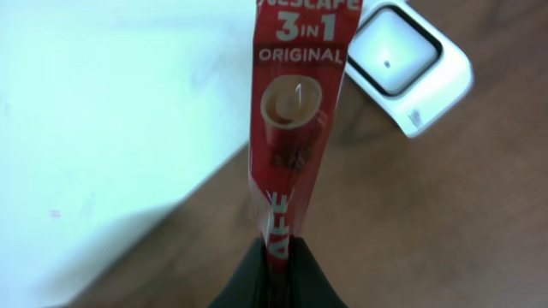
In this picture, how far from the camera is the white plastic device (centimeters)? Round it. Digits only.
28
